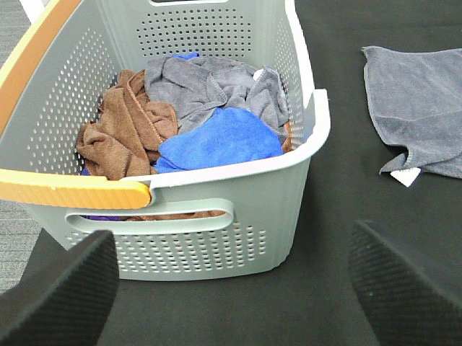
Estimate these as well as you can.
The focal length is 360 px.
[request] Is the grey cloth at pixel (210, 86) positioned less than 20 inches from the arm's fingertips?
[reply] yes
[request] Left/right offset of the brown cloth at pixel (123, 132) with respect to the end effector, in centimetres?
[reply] left: 12.1 centimetres
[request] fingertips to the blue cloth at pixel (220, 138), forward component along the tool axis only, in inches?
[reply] approximately 11.5 inches
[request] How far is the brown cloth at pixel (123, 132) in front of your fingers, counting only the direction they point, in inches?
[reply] approximately 12.0 inches
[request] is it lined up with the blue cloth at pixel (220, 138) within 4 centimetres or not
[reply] no
